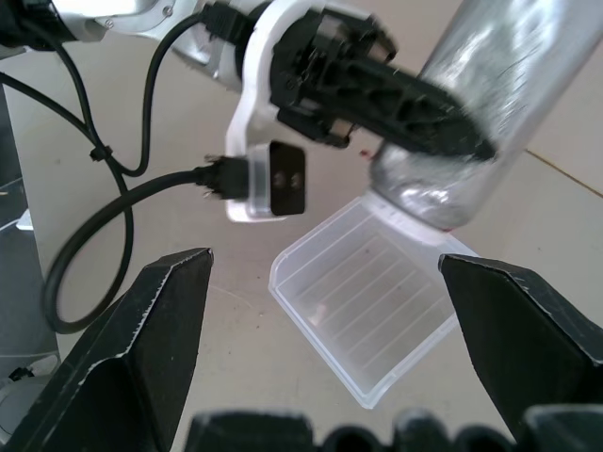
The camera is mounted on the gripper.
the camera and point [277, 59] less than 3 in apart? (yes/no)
No
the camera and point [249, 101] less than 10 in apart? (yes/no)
Yes
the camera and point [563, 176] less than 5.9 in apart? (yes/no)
No
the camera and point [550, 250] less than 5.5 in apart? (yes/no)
No
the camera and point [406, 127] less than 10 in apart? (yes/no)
Yes
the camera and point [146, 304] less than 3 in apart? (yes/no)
Yes
